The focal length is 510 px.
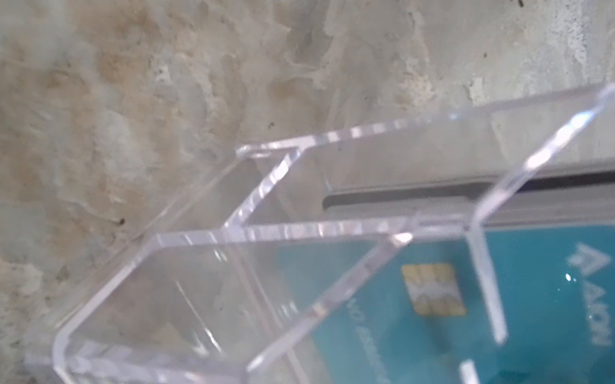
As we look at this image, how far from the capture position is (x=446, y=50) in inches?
6.34

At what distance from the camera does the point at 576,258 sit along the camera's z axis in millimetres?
78

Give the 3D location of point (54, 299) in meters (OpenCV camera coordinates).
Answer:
(-0.045, 0.018, 0.085)

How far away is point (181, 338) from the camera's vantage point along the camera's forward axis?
0.103 meters

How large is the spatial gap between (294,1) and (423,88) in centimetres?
5.4

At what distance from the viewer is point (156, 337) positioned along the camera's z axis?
9.9 cm

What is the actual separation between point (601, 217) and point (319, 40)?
7.0cm

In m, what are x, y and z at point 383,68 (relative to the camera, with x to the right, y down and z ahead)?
(0.019, -0.031, 0.141)

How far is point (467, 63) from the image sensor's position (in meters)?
0.169

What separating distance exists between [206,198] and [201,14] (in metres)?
0.035

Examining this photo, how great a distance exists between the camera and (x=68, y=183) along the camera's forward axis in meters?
0.085

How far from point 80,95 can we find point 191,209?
0.031 m

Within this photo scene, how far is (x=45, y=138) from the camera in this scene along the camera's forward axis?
8.1cm

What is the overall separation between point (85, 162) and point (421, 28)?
0.338ft

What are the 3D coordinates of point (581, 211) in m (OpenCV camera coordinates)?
(0.038, 0.003, 0.080)

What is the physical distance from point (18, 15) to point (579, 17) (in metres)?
0.211

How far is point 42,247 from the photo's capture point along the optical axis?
82mm

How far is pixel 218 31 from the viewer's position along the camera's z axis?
10.3cm
